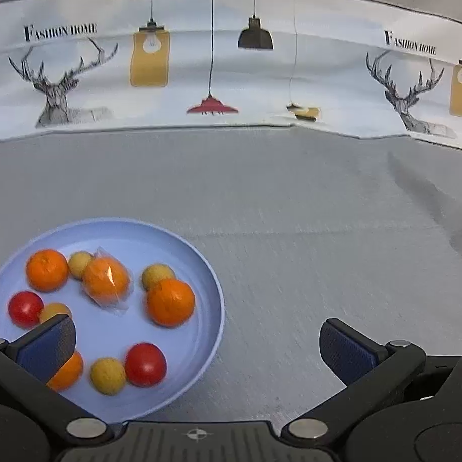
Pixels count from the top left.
When it comes to actual width, the wider of the yellow fruit at column 107, row 376 and the plastic-wrapped orange at column 105, row 278 is the plastic-wrapped orange.
Going from the yellow fruit at column 107, row 376 to the plastic-wrapped orange at column 105, row 278 in camera left/right, up/down and forward/back terms: 12mm to the left, 62mm up and 51mm forward.
For the yellow fruit at column 107, row 376 to end up where the blue plate at column 105, row 333 is, the camera-frame move is 13mm to the left, 18mm up and 48mm forward.
